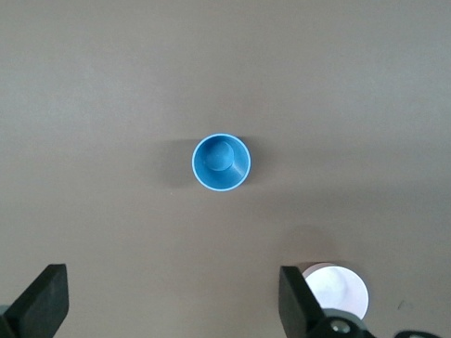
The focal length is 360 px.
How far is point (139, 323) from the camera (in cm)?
65.1
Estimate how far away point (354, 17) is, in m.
0.598
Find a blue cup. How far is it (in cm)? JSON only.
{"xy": [221, 162], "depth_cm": 61.0}
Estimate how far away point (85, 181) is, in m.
0.629
